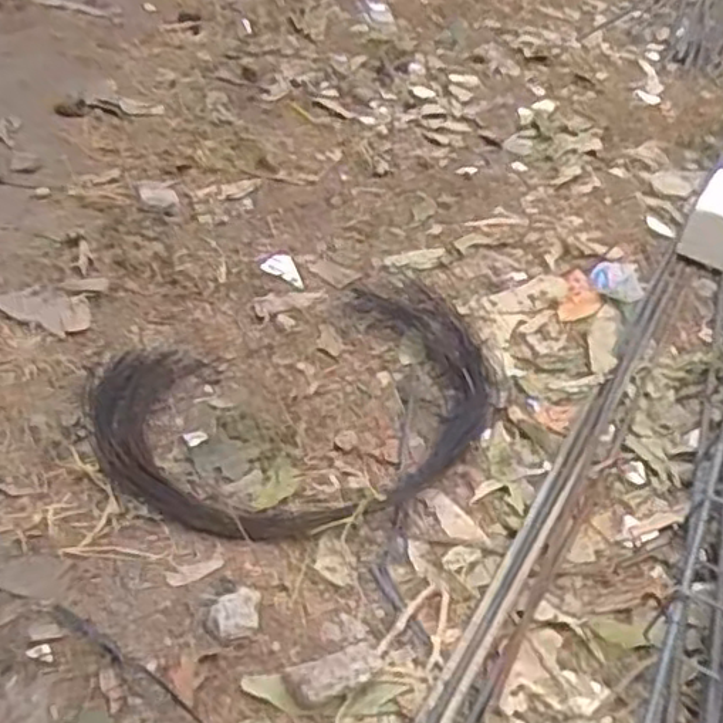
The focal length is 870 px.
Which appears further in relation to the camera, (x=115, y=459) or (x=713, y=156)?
(x=713, y=156)

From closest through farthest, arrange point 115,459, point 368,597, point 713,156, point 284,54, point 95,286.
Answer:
point 368,597 → point 115,459 → point 95,286 → point 713,156 → point 284,54

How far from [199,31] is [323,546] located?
192.8 centimetres

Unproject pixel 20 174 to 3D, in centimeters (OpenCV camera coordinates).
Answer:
(-67.4, -37.0, 170.9)

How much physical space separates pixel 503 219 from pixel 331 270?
41.6 centimetres

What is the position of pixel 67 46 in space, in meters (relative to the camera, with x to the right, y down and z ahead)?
(-0.814, -0.872, 2.400)

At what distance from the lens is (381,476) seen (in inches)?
43.48

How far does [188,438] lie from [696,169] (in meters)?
1.48

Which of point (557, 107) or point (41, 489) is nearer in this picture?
point (41, 489)

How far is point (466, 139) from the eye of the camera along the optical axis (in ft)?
6.78

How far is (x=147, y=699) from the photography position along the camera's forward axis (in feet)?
2.71

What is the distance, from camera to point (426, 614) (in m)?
0.95

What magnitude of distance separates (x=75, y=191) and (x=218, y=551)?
0.95m

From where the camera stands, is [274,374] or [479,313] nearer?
[274,374]

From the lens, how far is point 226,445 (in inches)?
44.02

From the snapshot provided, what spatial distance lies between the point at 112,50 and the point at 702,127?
1.57 metres

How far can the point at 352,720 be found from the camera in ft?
2.74

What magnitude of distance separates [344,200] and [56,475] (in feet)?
3.00

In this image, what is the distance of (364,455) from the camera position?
1.14 metres

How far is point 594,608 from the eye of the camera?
100.3cm

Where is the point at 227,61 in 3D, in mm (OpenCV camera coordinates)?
(-357, -801, 2325)

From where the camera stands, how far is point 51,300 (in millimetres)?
1338

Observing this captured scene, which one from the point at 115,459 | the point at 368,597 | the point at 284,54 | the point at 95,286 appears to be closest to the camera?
the point at 368,597
